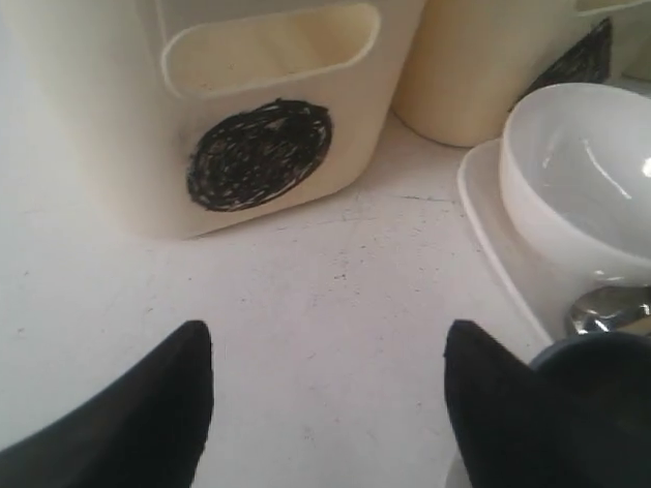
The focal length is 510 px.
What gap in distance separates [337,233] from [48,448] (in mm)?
209

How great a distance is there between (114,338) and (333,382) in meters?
0.10

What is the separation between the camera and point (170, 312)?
23.4 centimetres

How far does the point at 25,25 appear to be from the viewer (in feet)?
0.50

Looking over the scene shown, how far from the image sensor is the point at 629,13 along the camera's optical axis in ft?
0.85

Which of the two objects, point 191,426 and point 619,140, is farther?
point 619,140

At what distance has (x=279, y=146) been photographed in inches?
8.74

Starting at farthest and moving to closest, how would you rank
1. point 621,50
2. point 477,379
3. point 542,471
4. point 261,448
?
point 621,50
point 261,448
point 477,379
point 542,471

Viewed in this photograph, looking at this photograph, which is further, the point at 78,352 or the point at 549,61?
the point at 549,61

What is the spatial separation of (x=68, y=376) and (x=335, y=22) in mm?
186

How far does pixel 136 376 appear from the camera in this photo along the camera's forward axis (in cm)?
9.0

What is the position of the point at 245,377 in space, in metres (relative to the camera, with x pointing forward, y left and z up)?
(0.220, 0.034, -0.057)

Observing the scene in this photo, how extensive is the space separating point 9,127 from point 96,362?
166 mm

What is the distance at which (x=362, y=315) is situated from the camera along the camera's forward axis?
0.24 metres

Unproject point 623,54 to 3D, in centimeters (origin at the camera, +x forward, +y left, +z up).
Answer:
(29.2, -17.2, 11.0)

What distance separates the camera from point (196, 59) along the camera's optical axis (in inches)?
12.79

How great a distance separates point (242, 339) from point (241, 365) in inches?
0.47

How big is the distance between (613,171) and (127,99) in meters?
0.26

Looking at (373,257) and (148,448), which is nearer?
(148,448)

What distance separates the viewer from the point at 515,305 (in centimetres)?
25.3

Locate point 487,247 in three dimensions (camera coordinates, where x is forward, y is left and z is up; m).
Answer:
(0.250, -0.079, -0.002)

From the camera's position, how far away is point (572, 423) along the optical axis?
77 mm

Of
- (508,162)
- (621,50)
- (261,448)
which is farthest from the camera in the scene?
(621,50)
